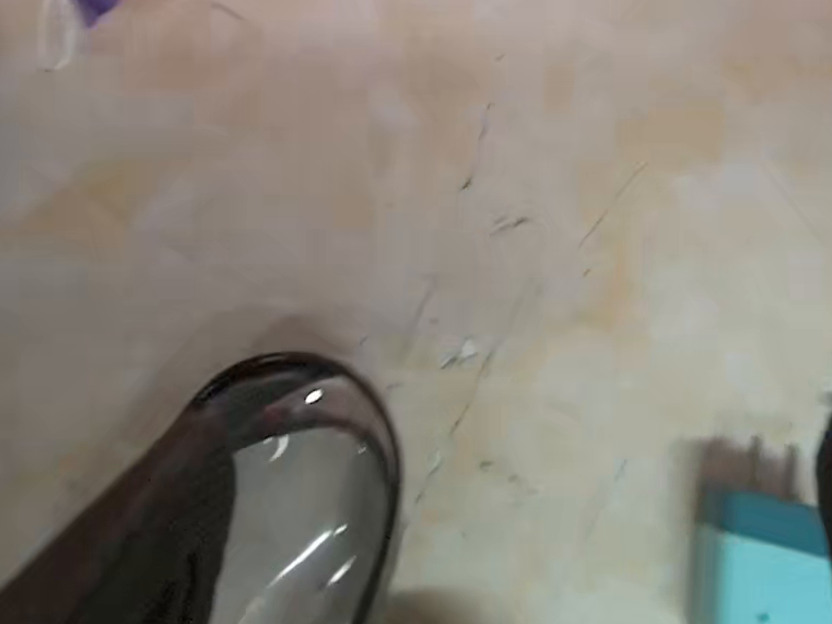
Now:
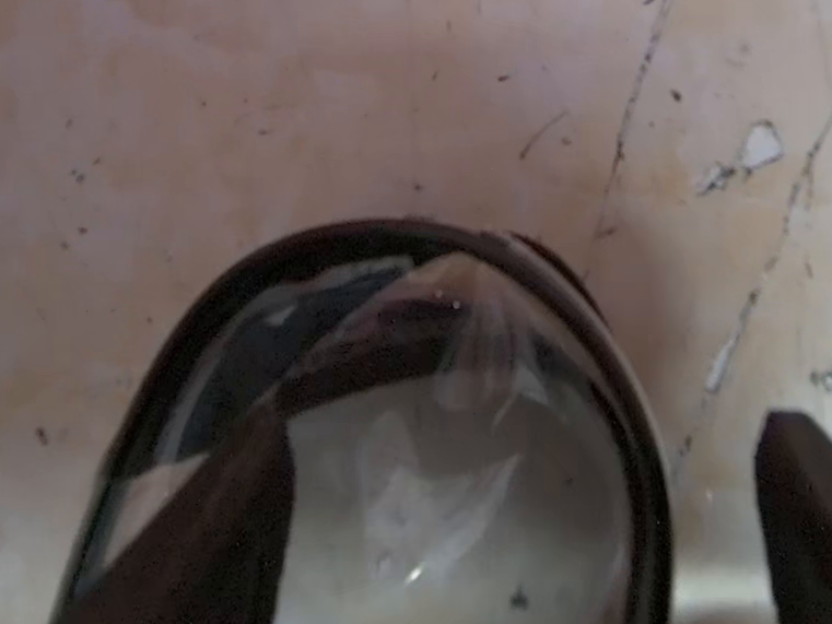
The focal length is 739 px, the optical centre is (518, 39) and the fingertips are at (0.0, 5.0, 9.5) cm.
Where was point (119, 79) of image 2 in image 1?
[166, 287]
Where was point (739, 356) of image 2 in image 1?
[448, 453]
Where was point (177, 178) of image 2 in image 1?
[182, 343]
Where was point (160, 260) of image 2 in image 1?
[164, 386]
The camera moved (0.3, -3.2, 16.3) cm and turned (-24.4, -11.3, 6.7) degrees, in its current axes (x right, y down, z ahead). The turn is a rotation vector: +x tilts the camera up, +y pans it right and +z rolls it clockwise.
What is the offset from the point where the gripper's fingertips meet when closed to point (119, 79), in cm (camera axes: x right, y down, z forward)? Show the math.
Match in image 1: (166, 287)
Lens distortion: small
Corrected for the turn = (166, 287) rotated by (24.4, 11.3, -6.7) degrees = (356, -16)
Parallax in x = 356 − 119 = 237 px
Pixels from centre = 356 − 518 = -162 px
Depth = (focal length × move right − pixels from centre × move ahead) / parallax = (739 × 0.3 − (-162) × 16.3) / 237 = (221.7 − (-2640.6)) / 237 = 2862.3 / 237 = 12.1 cm
Right of the camera = (x − centre x) × depth / focal length = (119 − 518) × 12.1 / 739 = -6.5 cm
Down from the camera = (y − centre y) × depth / focal length = (79 − 39) × 12.1 / 739 = 0.7 cm
Offset = (right, down, depth) − fingertips = (-6.5, 0.7, 12.1) − (0.0, 5.0, 9.5) = (-6.5, -4.3, 2.6) cm
Would the fingertips close on that exact spot? no
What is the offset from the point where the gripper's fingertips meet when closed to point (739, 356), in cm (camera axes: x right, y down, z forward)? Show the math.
Match in image 1: (448, 453)
Lens distortion: small, but non-square pixels can throw off triangulation
Depth ≈ 11.8 cm
Right of the camera ≈ 3.5 cm
Down from the camera ≈ 4.8 cm
Offset = (right, down, depth) − fingertips = (3.5, 4.8, 11.8) − (0.0, 5.0, 9.5) = (3.5, -0.2, 2.3) cm
Would the fingertips close on that exact spot? no
